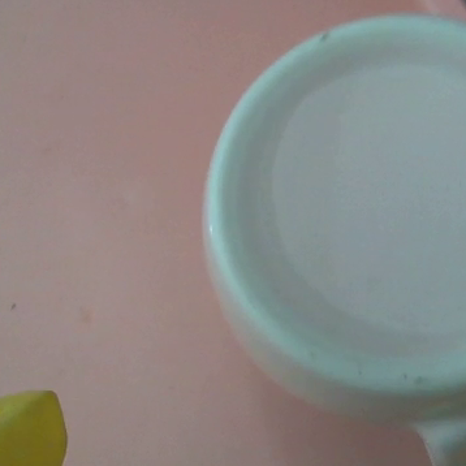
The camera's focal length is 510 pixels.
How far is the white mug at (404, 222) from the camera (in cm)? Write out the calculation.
Actual size ≈ 5.6 cm
Endpoints: (349, 413), (463, 23)
Size in the image = sqrt((463 - 349)^2 + (413 - 23)^2) = 406 px
Distance = focal length * actual size / size in the image = 510 * 5.6 / 406 = 7.0 cm
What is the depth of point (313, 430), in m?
0.159
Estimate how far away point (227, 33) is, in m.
0.192
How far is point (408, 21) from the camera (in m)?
0.072
